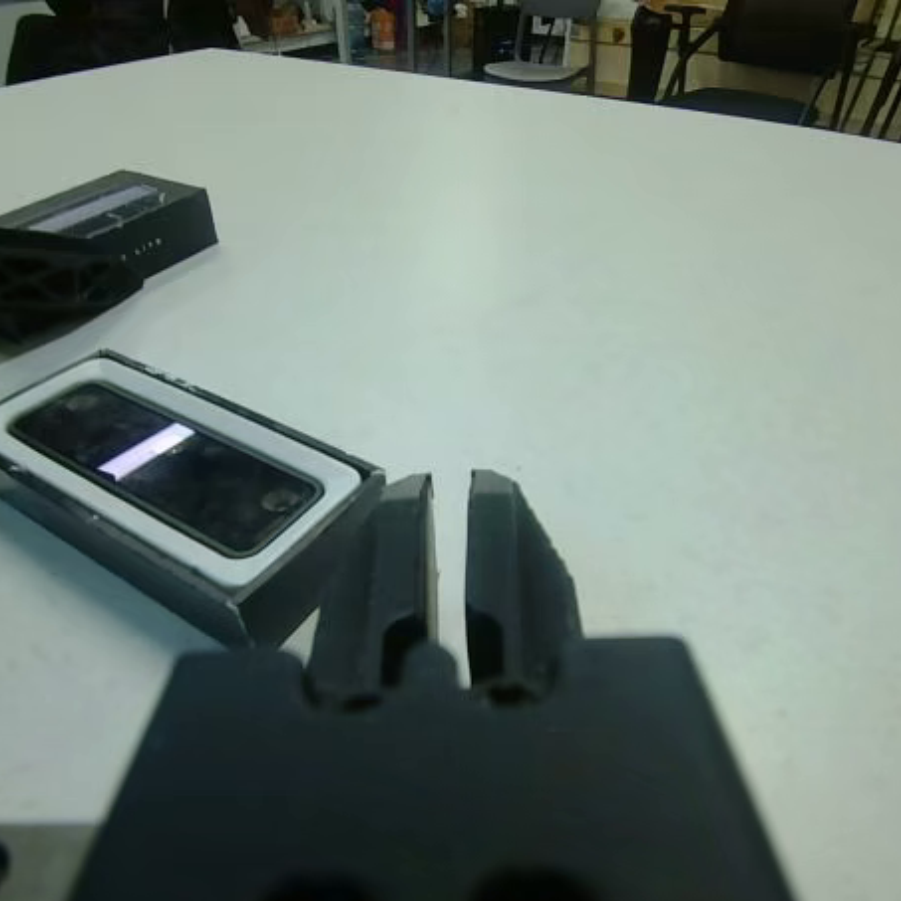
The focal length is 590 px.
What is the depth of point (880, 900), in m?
0.10
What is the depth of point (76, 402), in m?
0.16
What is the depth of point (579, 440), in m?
0.18
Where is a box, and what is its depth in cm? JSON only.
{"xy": [249, 597], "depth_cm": 11.6}
